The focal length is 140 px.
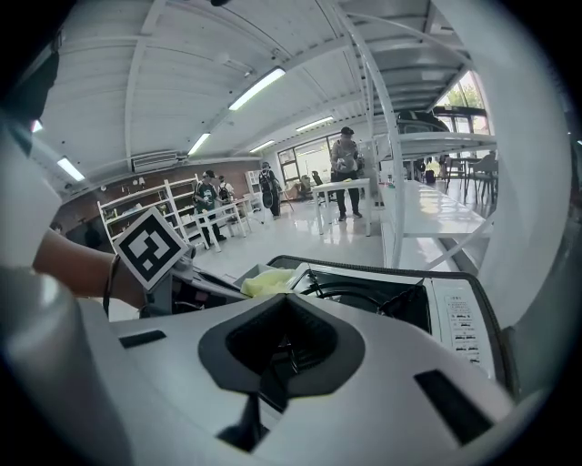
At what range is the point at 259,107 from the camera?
8.646 ft

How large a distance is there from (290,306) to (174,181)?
517.1 centimetres

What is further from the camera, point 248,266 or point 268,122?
point 268,122

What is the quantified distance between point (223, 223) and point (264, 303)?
187.97 inches

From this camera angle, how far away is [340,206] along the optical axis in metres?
2.615

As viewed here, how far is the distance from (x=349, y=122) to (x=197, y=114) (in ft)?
14.822

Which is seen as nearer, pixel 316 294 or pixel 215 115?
pixel 316 294

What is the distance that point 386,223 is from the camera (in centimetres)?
167.8

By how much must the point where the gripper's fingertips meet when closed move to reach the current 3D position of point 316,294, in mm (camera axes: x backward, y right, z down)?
(-100, 52, 56)

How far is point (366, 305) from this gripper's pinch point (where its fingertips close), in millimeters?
142

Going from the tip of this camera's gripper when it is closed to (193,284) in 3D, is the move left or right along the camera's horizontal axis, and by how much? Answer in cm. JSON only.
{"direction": "left", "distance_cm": 10.0}

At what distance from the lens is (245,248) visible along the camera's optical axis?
7.870ft

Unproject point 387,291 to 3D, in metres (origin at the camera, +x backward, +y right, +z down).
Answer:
(-0.170, 0.152, 0.098)

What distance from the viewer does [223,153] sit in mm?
4540

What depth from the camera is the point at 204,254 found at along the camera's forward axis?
99.81 inches

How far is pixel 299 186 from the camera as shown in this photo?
4741 millimetres

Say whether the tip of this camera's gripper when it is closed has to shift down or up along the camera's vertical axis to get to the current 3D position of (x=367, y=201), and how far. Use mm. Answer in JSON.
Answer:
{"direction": "up", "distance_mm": 412}

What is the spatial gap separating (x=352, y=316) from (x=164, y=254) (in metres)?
0.170

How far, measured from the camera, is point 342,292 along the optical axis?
19.4 centimetres

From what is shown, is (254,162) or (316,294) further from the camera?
(254,162)

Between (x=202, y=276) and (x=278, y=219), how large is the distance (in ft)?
11.530

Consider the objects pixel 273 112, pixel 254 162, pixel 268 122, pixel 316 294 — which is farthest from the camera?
pixel 254 162

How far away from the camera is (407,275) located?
27.3cm

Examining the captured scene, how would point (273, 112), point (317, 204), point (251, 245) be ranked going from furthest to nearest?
1. point (273, 112)
2. point (251, 245)
3. point (317, 204)

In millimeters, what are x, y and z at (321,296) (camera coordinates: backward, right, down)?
(-196, 52, 107)

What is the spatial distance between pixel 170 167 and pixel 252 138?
2861mm

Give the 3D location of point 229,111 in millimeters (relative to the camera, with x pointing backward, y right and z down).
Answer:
(-2261, -1250, -2481)
